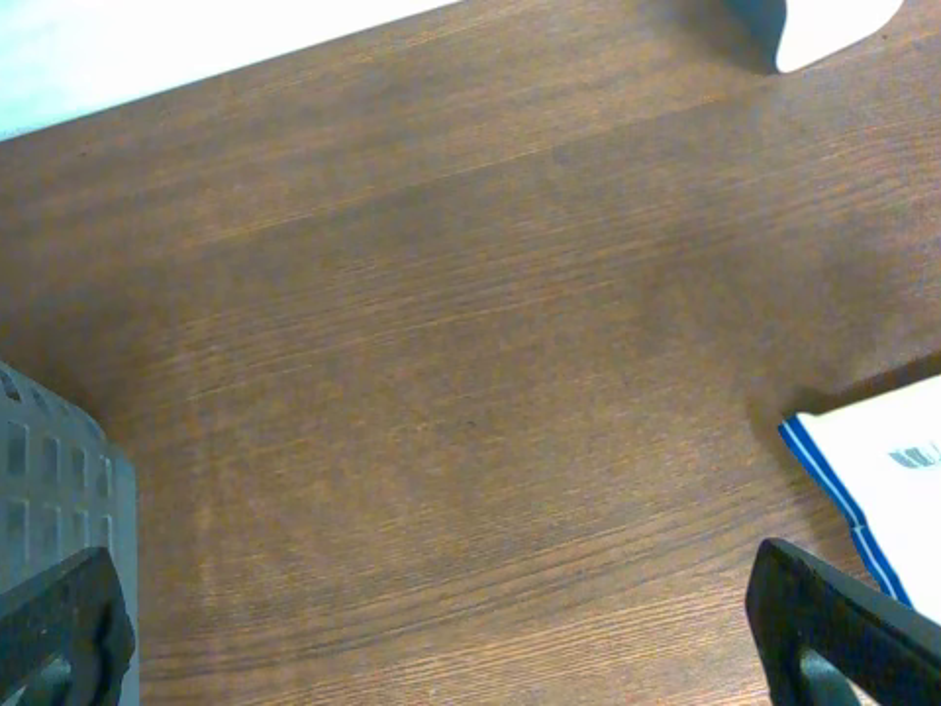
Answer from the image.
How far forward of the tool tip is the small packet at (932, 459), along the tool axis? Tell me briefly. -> The axial distance from the jaws to the small packet at (932, 459) is 7.5 inches.
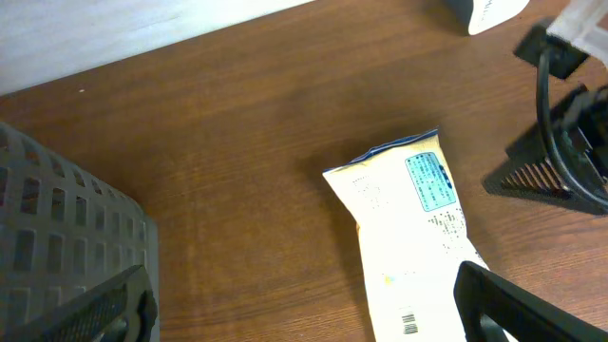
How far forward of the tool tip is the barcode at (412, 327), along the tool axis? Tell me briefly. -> The axial distance from the jaws to the barcode at (412, 327) is 5.2 inches.
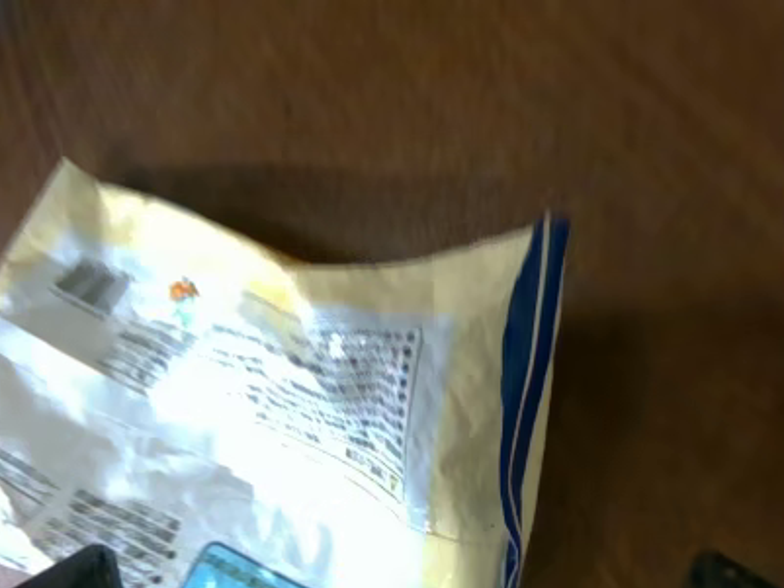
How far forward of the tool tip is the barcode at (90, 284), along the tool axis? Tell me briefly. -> The axial distance from the jaws to the barcode at (90, 284) is 4.2 inches.
